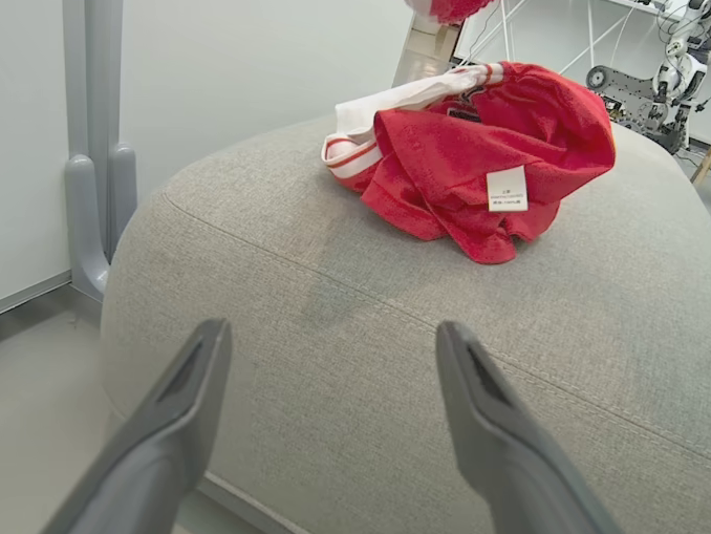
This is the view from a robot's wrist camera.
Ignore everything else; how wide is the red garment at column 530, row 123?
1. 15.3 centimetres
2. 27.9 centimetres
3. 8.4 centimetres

1.

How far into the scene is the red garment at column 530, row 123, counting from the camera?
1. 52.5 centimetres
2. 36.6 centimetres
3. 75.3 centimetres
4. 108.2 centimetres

2.

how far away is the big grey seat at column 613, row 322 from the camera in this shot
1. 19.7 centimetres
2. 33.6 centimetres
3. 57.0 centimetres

2.

